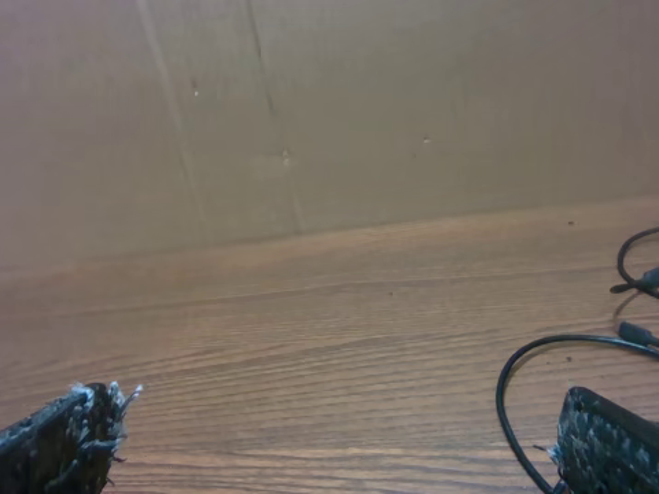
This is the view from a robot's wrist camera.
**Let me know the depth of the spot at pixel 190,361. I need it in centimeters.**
43.1 centimeters

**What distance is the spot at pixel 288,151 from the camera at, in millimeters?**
608 millimeters

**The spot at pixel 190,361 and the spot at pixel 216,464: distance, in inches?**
5.3 inches

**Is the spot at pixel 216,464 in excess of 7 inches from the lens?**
yes

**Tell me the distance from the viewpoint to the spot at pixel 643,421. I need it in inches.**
2.9 inches

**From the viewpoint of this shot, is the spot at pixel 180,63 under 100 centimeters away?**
yes

